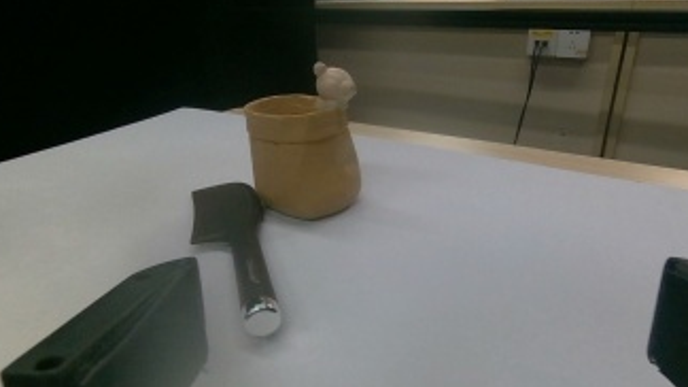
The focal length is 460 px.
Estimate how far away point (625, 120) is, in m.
1.354
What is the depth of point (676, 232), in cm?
30.4
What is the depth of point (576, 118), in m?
1.420
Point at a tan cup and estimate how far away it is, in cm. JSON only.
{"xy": [300, 141], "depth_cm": 31.9}
